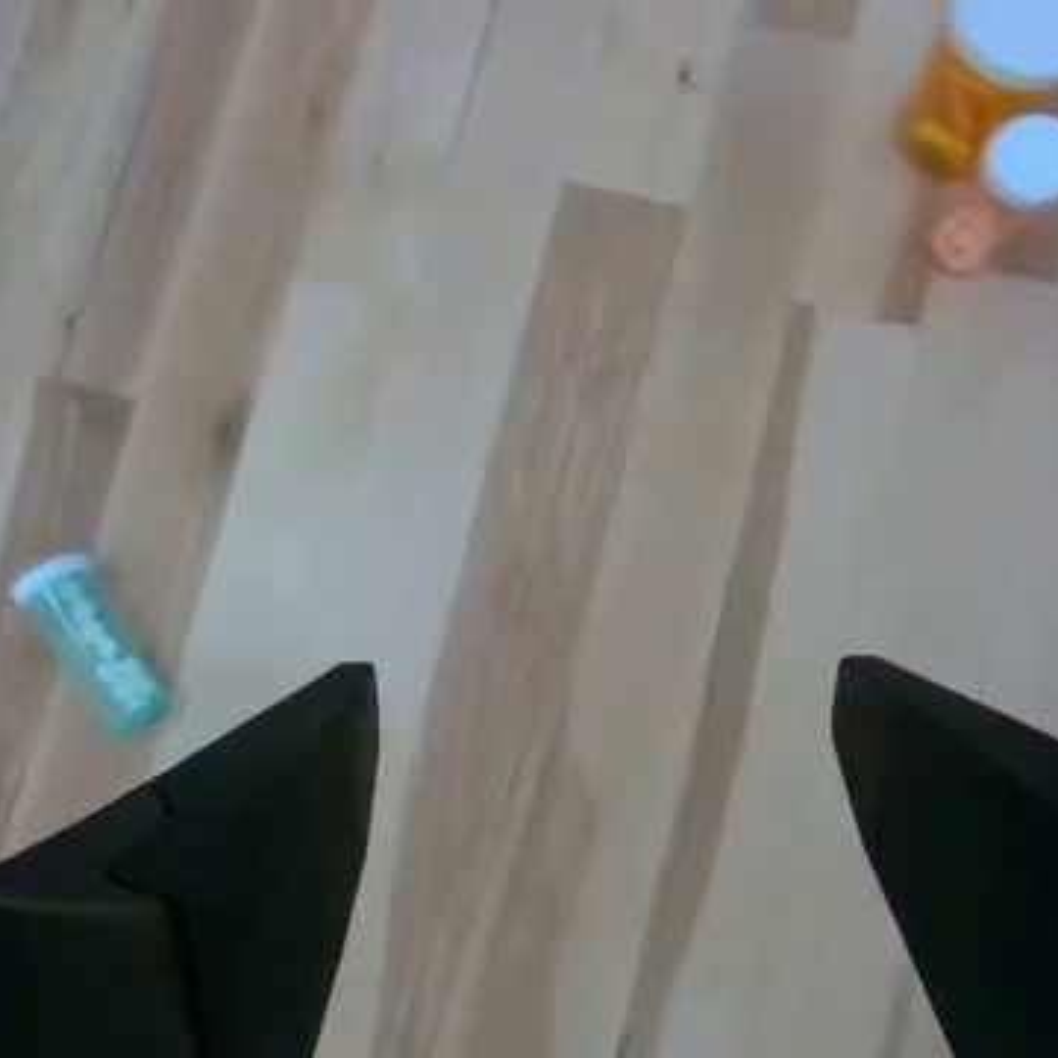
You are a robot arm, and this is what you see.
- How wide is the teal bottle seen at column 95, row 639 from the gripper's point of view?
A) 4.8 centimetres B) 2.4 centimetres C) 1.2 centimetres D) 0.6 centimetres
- B) 2.4 centimetres
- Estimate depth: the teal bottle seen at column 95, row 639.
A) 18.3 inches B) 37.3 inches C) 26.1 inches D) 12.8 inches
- D) 12.8 inches
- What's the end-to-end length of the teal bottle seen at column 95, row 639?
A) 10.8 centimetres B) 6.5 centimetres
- B) 6.5 centimetres
